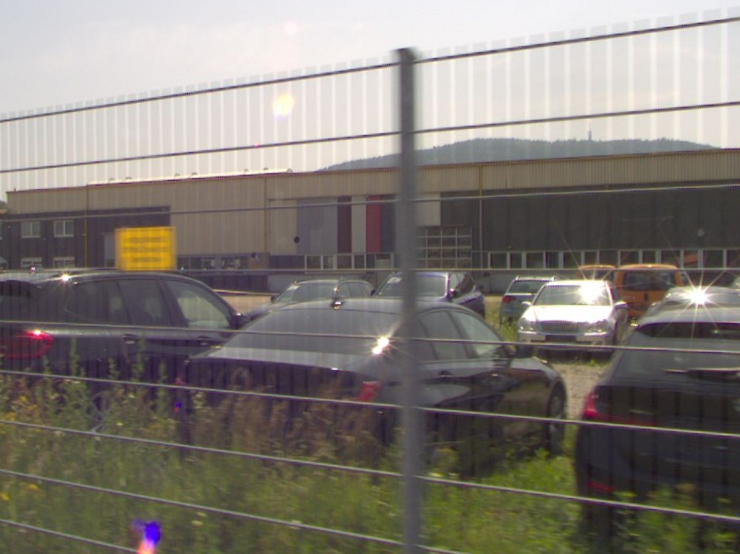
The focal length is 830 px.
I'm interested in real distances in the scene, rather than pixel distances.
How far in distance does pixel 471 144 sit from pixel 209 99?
0.93m

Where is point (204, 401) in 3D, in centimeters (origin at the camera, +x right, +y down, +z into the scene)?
(-108, 78, 531)

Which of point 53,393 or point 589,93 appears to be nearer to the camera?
point 589,93

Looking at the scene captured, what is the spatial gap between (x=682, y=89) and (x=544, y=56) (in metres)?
0.34

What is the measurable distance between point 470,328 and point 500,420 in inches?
264

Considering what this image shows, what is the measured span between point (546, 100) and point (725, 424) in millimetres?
2809

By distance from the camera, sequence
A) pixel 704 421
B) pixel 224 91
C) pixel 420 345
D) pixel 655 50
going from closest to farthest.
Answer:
pixel 655 50
pixel 420 345
pixel 224 91
pixel 704 421

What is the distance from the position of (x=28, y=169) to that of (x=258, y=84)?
1.08 meters

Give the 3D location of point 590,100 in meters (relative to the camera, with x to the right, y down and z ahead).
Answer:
(0.57, -0.45, 2.34)

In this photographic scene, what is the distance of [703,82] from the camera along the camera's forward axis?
2259mm

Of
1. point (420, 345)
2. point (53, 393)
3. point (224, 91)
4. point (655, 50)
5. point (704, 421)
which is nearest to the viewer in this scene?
point (655, 50)

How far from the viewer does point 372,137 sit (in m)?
2.55

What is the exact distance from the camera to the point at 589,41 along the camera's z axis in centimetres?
235

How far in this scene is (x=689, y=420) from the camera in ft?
15.2

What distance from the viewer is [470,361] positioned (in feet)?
7.85

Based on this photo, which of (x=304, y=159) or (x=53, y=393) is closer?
(x=304, y=159)

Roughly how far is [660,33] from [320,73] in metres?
0.93

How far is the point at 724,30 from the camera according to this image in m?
2.16

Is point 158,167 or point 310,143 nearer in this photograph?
point 310,143

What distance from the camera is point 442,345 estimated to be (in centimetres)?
250

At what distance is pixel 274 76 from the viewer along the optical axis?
2622 millimetres

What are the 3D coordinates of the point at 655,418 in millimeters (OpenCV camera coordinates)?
(1446, 706, 4693)

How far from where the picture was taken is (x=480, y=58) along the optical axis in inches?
92.1
